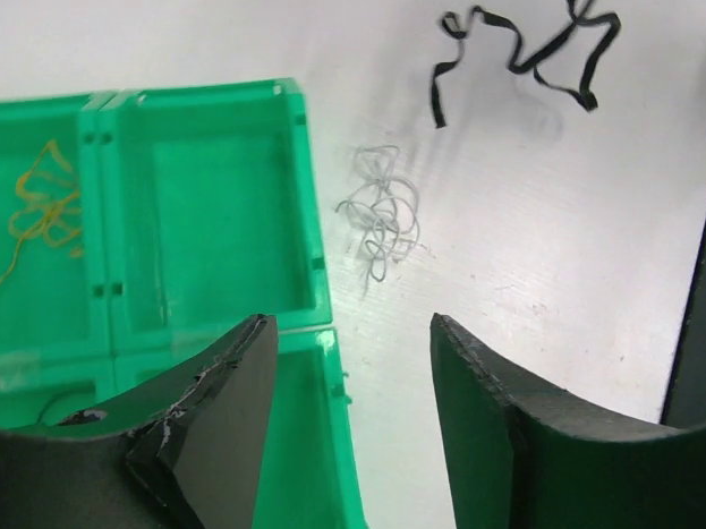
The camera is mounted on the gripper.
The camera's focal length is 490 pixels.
Along the viewing direction, how far away is the spot at (465, 204)? Use m. Tell me briefly. -> 0.382 m, roughly.
Checking: how far is the spot at (466, 180) from my camera right now? Use m. Tell me briefly. -> That's 0.386 m.
What is the range offset of the spot at (414, 412) behind the spot at (490, 425)? Use m. Tell me briefly. -> About 0.270 m further away.
The spot at (405, 349) is how far from the camera? Use m. Tell me briefly. -> 0.359 m, roughly.
For this photo, is the spot at (391, 79) or the spot at (538, 511) closer to the camera? Tell me briefly. -> The spot at (538, 511) is the nearer one.
How far from the spot at (391, 79) is the spot at (405, 349)? Use m. Tell me briefly. -> It comes to 0.213 m.
What's the 3D distance the spot at (538, 511) to the spot at (414, 412)? Use m. Tell me briefly. -> approx 0.300 m
